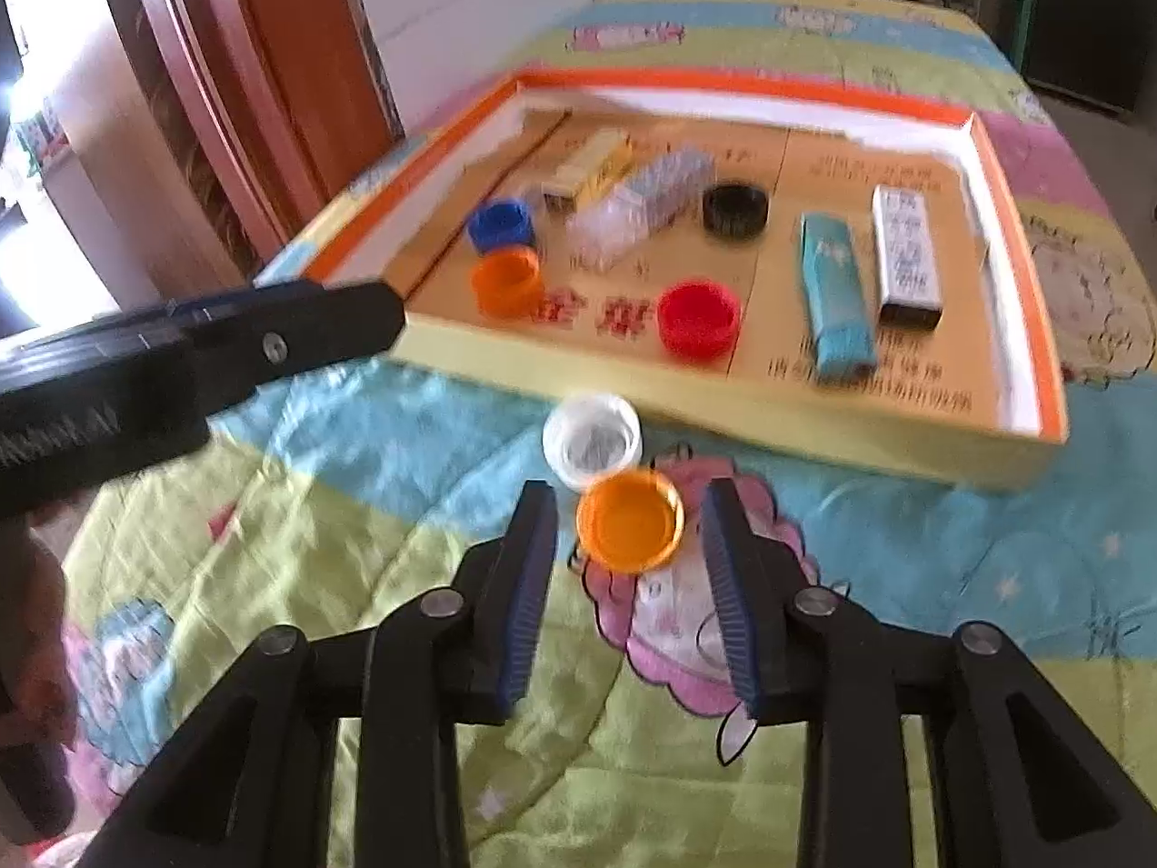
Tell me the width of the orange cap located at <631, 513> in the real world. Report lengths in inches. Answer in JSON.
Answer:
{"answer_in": 1.2}
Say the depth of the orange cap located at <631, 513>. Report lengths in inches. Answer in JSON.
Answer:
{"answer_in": 6.3}
